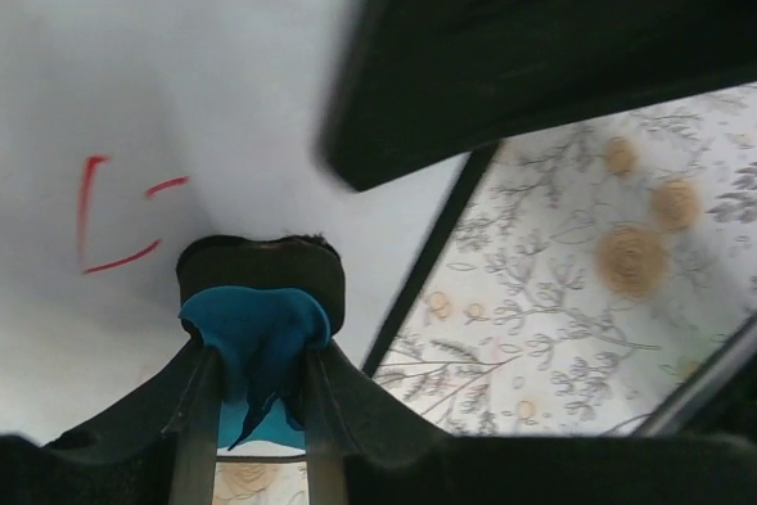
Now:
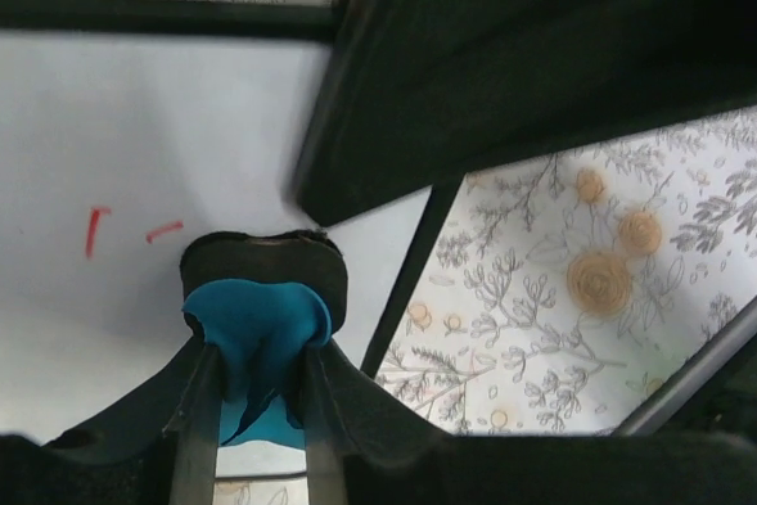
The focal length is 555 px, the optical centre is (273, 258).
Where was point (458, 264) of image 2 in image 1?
[477, 247]
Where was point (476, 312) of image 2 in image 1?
[498, 299]
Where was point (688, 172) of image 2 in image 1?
[728, 136]
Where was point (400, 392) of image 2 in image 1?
[420, 386]
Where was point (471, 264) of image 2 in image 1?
[492, 247]
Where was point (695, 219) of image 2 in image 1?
[736, 186]
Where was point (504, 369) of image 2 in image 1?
[529, 357]
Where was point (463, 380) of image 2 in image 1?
[486, 371]
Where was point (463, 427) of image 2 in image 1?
[486, 420]
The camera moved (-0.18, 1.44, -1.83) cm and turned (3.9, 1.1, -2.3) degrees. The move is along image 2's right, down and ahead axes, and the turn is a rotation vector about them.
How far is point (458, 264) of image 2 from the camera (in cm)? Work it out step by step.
Same point in image 1: (477, 247)
Lens distortion: small
Corrected for the turn = (477, 247) rotated by (-3.9, -1.1, 2.3) degrees = (465, 293)
Disparity in y = 293 − 264 = 29 px
Pixels from centre = 293 − 258 = 35 px
Depth = (focal length × move down − pixels from centre × move ahead) ÷ disparity = (555 × 1.44 − 35 × (-1.83)) ÷ 29 = (799.2 − (-64.05)) ÷ 29 = 863.25 ÷ 29 = 29.8 cm
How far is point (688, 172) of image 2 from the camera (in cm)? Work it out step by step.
Same point in image 1: (728, 136)
Lens distortion: too large to triangulate
Estimated depth ≈ 32.5 cm
